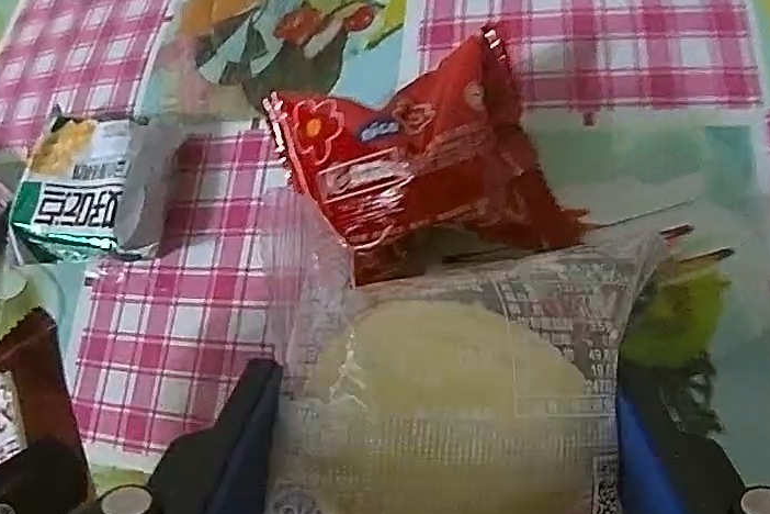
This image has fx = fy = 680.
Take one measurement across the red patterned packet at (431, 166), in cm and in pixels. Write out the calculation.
Physical span ≈ 6.5 cm
Opposite edges: (316, 203), (527, 136)
Span in pixels = √((527 - 316)² + (203 - 136)²) = 221 px
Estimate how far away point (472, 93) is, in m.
0.19
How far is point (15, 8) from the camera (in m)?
0.33
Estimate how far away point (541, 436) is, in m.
0.11
